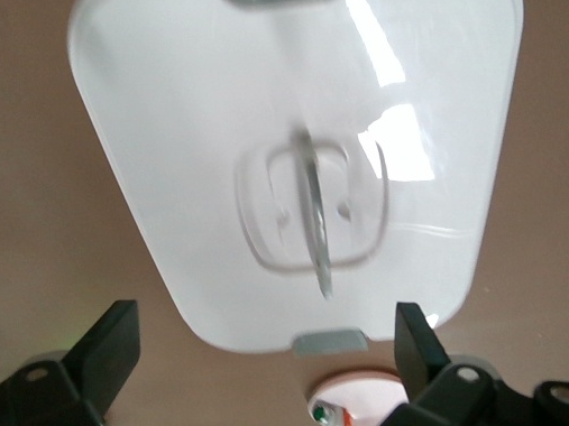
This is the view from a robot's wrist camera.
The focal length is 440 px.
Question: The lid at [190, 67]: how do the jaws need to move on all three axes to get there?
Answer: left: 4.3cm; up: 10.5cm; forward: 6.6cm

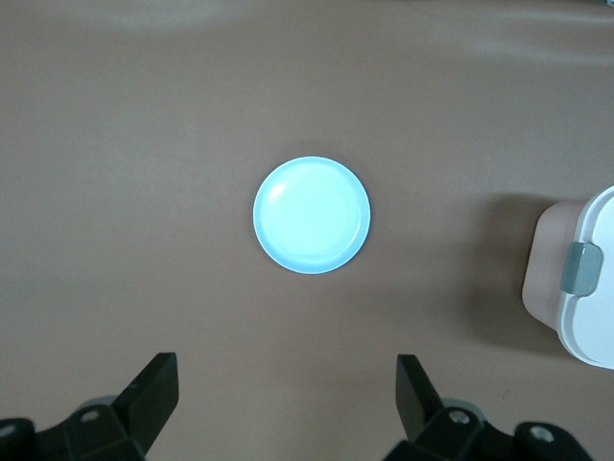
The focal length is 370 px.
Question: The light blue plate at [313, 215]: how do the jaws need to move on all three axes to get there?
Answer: right: 1.5cm; up: 5.4cm; forward: 44.6cm

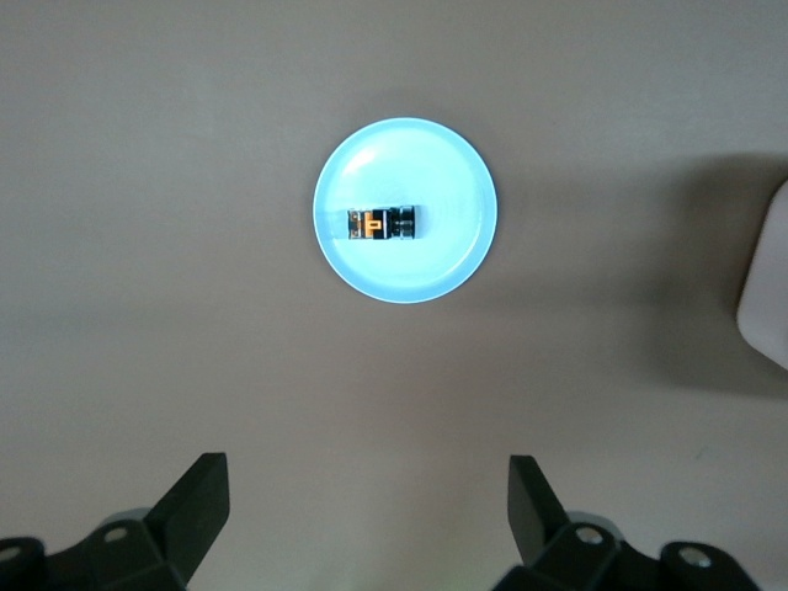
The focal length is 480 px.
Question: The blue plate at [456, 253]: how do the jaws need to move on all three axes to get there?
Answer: right: 7.1cm; up: 8.2cm; forward: 34.8cm

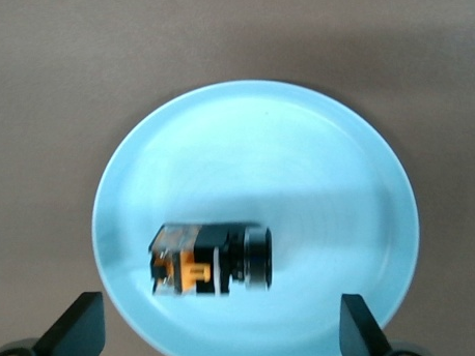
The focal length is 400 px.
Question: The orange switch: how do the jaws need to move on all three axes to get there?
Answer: left: 0.9cm; up: 0.6cm; forward: 4.9cm

